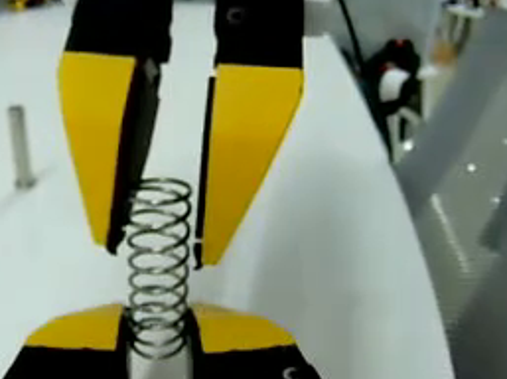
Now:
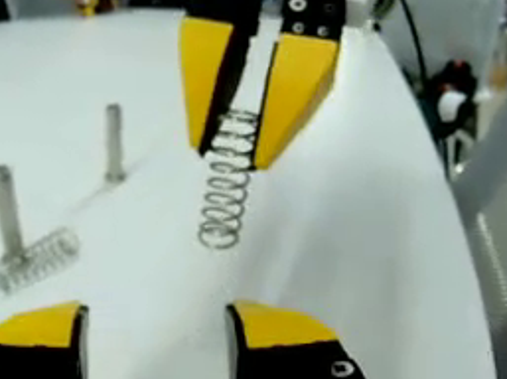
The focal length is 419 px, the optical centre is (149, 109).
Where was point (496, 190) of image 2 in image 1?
[445, 173]
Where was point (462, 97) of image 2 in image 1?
[405, 75]
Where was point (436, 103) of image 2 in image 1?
[378, 82]
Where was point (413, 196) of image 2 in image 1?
[355, 186]
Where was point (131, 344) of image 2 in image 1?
hidden
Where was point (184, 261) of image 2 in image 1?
[94, 277]
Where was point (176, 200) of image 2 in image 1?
hidden
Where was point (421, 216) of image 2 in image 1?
[364, 208]
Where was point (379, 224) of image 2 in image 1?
[317, 220]
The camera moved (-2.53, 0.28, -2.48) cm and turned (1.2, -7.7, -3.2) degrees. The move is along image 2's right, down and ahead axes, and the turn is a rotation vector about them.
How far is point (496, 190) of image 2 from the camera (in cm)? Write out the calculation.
Same point in image 1: (445, 173)
Lens distortion: too large to triangulate
Estimated depth: about 24.2 cm
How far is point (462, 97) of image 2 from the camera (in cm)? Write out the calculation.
Same point in image 1: (405, 75)
Lens distortion: too large to triangulate
Estimated depth: about 77.9 cm
